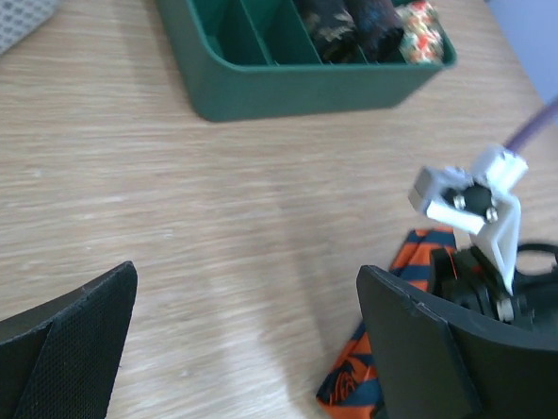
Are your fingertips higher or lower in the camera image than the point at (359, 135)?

The fingertips are lower in the camera image.

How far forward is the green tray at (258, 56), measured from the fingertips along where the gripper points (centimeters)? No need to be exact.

Around 25 cm to go.

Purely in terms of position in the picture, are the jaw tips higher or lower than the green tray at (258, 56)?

The jaw tips are lower in the picture.

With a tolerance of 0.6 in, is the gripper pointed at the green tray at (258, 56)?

No

